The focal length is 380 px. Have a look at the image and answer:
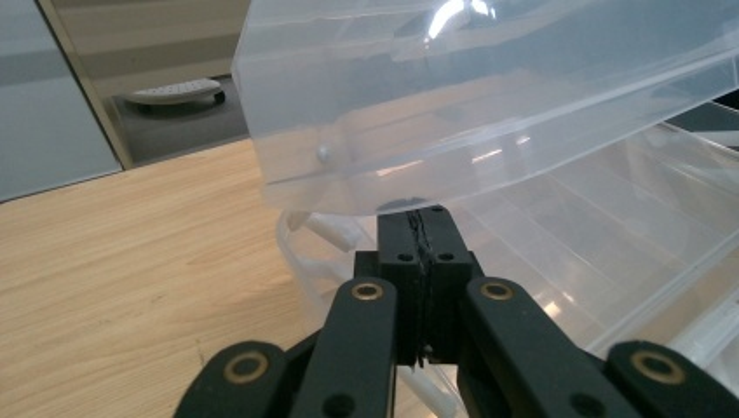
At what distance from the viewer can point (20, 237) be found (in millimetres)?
355

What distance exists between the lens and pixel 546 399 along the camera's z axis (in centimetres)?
4.8

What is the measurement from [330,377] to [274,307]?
0.269 m

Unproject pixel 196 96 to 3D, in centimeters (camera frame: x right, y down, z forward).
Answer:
(-82.0, -52.7, 177.3)

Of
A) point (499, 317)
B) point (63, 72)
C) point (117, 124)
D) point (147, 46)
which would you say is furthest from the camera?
point (117, 124)

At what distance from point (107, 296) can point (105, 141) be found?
1.185 metres

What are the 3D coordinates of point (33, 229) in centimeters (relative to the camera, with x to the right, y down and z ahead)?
(-32.7, 2.0, 36.5)

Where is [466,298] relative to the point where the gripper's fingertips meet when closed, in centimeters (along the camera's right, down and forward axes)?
(0.9, 1.0, -4.1)

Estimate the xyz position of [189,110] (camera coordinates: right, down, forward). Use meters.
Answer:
(-0.861, -0.465, 1.789)

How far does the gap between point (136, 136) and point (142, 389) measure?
1.648 metres

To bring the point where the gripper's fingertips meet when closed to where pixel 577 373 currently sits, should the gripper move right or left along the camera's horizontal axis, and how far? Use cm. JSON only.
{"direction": "right", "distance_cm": 1.9}

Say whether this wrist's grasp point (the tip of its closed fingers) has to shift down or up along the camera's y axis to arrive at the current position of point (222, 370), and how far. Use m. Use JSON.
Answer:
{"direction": "down", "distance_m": 0.017}

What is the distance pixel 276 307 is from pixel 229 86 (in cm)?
196.1

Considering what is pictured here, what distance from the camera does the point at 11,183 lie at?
46.08 inches

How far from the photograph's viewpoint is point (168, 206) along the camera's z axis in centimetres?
39.4

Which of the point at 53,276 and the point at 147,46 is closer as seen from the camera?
the point at 53,276

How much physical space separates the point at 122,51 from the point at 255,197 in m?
1.086

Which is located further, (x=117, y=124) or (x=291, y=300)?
(x=117, y=124)

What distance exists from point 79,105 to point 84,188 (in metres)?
0.982

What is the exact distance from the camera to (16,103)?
106.7cm

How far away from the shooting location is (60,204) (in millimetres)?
391

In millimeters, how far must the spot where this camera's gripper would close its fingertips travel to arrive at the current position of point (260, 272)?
247

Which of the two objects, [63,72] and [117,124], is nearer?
[63,72]

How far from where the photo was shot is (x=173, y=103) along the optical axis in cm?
172.5

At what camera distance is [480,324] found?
0.216 ft

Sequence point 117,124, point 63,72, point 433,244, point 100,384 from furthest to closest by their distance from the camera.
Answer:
point 117,124
point 63,72
point 100,384
point 433,244

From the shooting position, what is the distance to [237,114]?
177.4cm
